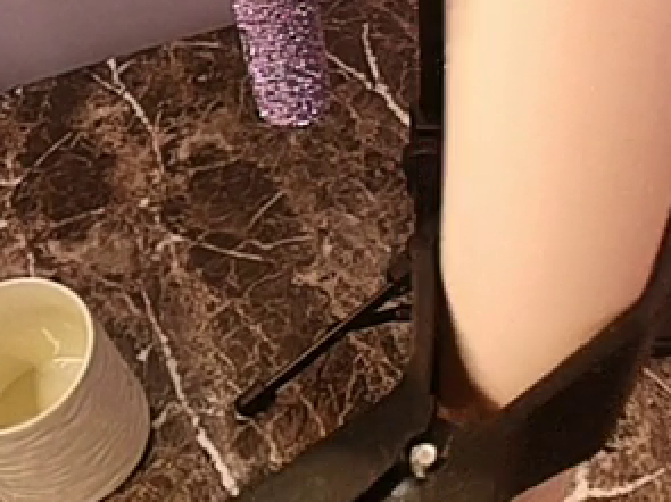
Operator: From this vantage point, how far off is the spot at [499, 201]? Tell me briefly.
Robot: The depth is 3.7 in.
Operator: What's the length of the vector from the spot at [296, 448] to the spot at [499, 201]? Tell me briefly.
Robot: Around 12.8 in.
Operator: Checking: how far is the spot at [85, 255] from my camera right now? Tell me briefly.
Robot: Estimated at 19.3 in.
